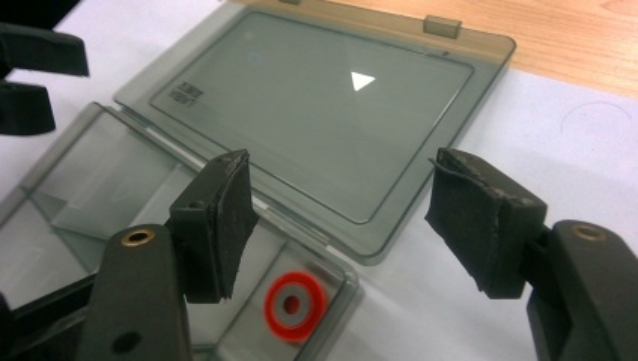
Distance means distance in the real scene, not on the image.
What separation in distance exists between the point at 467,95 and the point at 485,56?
1.01 inches

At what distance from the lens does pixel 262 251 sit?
16.0 cm

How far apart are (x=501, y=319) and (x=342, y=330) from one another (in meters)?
0.064

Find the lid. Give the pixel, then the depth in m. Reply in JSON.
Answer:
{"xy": [316, 106], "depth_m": 0.196}

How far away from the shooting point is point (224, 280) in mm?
78

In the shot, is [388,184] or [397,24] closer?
[388,184]

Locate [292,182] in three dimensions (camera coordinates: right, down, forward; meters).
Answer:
(-0.014, 0.001, 0.178)

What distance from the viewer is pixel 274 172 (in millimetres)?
185

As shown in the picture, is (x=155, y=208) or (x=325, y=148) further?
(x=325, y=148)

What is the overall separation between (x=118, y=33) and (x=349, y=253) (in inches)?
12.25

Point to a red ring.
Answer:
(294, 306)

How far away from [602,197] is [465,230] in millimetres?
93

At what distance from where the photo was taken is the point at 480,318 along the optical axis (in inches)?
5.03

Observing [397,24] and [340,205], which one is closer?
[340,205]

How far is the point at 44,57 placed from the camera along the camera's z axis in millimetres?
192

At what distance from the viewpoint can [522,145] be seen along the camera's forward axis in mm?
148

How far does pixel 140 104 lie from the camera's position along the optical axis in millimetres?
253

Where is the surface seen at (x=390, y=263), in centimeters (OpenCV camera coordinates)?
(3.3, 3.8, 14.8)

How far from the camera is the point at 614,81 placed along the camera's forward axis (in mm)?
167
